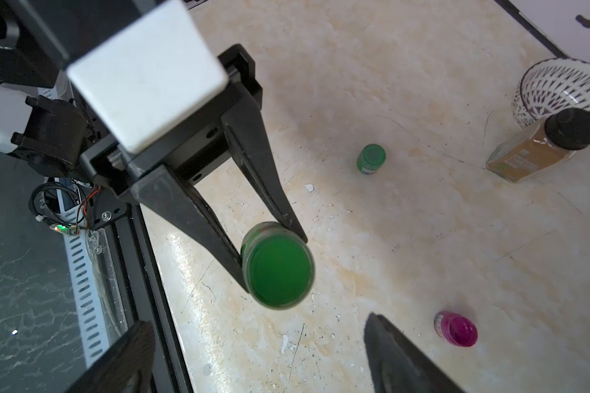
In which horizontal direction in the image should the gripper be moved to line up with the open pink jar?
Answer: right
Moving the open pink jar horizontally to reach the lid: right or left?
Answer: left
Suppose the lid doesn't move. Would the open pink jar have to travel farther from the camera or closer to the camera to reach it?
Answer: closer
